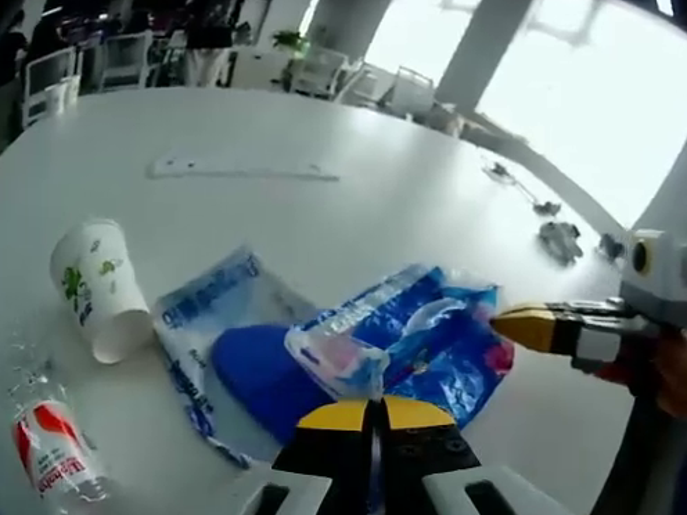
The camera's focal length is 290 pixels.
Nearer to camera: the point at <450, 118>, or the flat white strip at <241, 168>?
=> the flat white strip at <241, 168>
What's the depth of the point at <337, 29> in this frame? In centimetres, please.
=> 428.8 centimetres
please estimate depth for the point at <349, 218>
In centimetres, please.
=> 38.1 centimetres
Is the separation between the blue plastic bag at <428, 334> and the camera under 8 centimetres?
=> no
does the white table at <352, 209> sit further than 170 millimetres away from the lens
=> yes
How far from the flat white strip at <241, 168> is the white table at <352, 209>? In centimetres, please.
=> 17.4 centimetres
